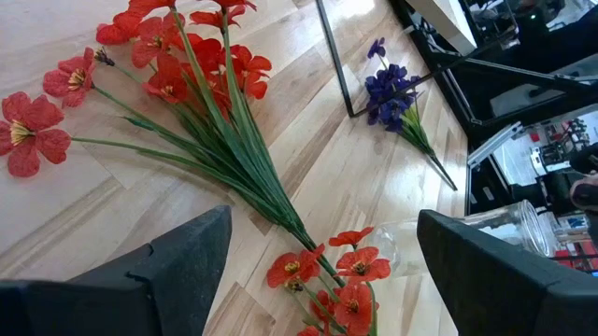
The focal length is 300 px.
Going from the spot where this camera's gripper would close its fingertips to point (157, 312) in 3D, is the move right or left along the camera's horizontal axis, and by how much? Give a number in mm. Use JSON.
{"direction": "left", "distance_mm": 40}

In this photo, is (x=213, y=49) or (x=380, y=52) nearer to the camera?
(x=213, y=49)

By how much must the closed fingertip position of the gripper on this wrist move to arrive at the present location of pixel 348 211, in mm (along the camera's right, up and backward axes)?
(39, -23, -203)

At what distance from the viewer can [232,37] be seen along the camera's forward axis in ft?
0.88

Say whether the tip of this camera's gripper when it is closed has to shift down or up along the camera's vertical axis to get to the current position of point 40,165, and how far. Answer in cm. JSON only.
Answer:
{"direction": "up", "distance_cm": 2.1}

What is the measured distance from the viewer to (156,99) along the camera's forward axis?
0.20 meters

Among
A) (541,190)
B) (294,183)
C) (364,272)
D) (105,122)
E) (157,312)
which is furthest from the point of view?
(541,190)

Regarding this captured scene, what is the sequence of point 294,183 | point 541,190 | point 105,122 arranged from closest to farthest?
point 105,122 < point 294,183 < point 541,190

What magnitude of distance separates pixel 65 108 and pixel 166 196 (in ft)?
0.23

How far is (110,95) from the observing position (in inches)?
6.98

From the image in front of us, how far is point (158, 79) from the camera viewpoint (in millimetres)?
189

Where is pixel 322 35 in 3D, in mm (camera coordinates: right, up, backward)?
(27, 173, -387)

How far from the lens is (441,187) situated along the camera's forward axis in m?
0.52

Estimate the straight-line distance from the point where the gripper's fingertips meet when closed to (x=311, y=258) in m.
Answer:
0.12

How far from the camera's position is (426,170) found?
498 mm

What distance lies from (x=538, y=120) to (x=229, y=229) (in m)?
0.80

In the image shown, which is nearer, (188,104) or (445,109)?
(188,104)

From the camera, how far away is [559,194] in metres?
0.73

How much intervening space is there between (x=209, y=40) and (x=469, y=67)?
69.0cm

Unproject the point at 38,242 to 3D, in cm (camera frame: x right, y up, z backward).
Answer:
(-12.2, -3.3, -13.9)

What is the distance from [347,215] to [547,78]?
1.978 feet

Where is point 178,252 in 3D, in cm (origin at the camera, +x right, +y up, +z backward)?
(-2.9, -1.9, -7.1)

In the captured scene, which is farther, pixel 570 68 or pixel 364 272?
pixel 570 68

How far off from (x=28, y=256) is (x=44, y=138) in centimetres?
5.4

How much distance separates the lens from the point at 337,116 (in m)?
0.35

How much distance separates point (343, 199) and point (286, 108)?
4.26 inches

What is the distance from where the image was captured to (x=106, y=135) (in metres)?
0.17
